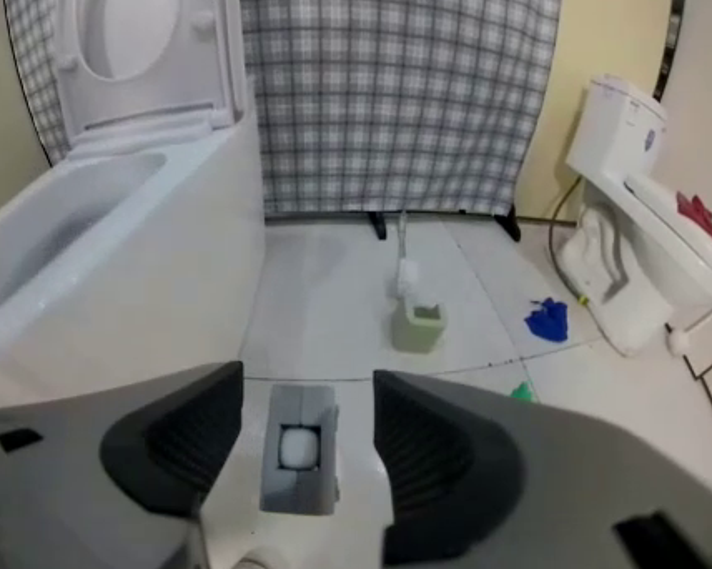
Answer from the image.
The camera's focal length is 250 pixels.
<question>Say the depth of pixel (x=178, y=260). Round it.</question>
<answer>From the lens, pixel (x=178, y=260) is about 23 cm away.</answer>
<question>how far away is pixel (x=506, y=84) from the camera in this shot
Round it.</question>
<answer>In this image, the depth of pixel (x=506, y=84) is roughly 57 cm.</answer>
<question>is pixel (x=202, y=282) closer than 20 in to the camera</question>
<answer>Yep</answer>
